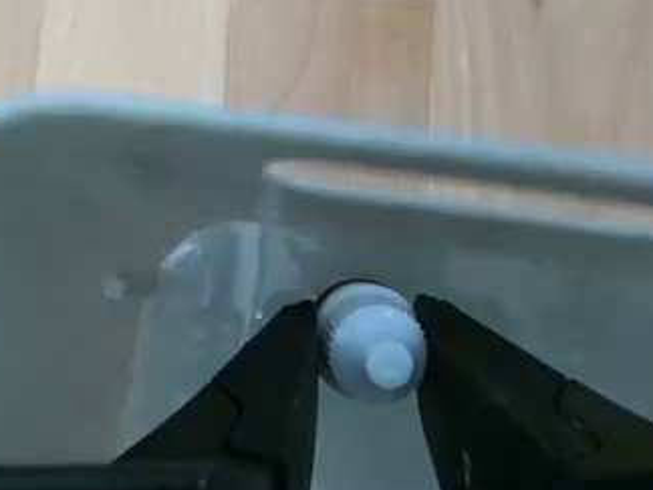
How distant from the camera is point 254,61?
0.465 feet

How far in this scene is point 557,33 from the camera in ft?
0.45

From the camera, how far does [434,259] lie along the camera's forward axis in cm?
13.0

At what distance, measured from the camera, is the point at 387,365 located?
89 millimetres

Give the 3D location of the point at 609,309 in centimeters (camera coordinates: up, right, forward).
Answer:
(-1.2, 5.5, 13.0)

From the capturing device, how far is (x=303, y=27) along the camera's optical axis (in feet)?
0.46

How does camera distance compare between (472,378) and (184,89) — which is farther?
(184,89)

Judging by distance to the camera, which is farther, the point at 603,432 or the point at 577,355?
the point at 577,355

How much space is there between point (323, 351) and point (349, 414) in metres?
0.04

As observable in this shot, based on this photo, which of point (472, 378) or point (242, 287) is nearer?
point (472, 378)

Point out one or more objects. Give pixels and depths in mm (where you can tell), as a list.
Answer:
- white-capped bottle (369, 337): 89 mm
- tray (53, 238)

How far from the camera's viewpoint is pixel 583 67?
0.14 metres

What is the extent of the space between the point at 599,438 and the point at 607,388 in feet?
0.24

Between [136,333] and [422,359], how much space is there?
0.221 ft

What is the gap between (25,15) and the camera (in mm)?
145

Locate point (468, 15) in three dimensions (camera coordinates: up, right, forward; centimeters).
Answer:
(5.0, 3.1, 13.9)

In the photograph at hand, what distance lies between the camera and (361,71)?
140 mm

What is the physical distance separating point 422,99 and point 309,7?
0.03 meters
